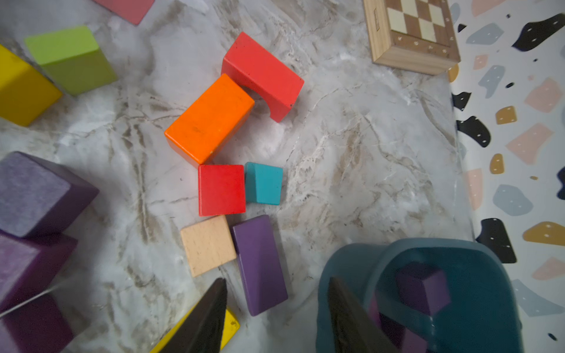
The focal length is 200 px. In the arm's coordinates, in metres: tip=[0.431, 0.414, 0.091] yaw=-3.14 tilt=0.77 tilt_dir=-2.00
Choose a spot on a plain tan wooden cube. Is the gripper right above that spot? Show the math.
Plain tan wooden cube: pixel (208, 244)
Going straight down, the gripper lands at: (251, 265)
Offset right in the picture ≈ -0.032 m
Offset up in the picture ≈ 0.016 m
Picture right, in the arm's axes = (cos(yaw), sin(yaw)) = (cos(-3.14), sin(-3.14)) = (-1.000, -0.002)
Picture up, in the arm's axes = (-sin(yaw), cos(yaw)) = (0.002, -1.000)
Move = offset right · picture right + offset up · picture up = -0.032 · (-1.000, -0.002) + 0.016 · (0.002, -1.000) = (0.032, -0.016) m
Goal = tip + move = (0.431, 0.414) + (0.032, -0.016) = (0.463, 0.398) m
Length of the move = √(0.032² + (-0.016)²) = 0.036 m
Lined up (within 0.02 m)? 0.036 ≥ 0.02, so no
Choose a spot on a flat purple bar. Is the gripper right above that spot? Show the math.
Flat purple bar: pixel (260, 262)
Going straight down, the gripper lands at: (251, 265)
Offset right in the picture ≈ 0.006 m
Offset up in the picture ≈ 0.002 m
Picture right, in the arm's axes = (cos(yaw), sin(yaw)) = (cos(-3.14), sin(-3.14)) = (-1.000, -0.002)
Picture up, in the arm's axes = (-sin(yaw), cos(yaw)) = (0.002, -1.000)
Move = offset right · picture right + offset up · picture up = 0.006 · (-1.000, -0.002) + 0.002 · (0.002, -1.000) = (-0.006, -0.002) m
Goal = tip + move = (0.431, 0.414) + (-0.006, -0.002) = (0.425, 0.412) m
Length of the move = √((-0.006)² + (-0.002)²) = 0.006 m
Lined up (within 0.02 m)? 0.006 < 0.02, so yes
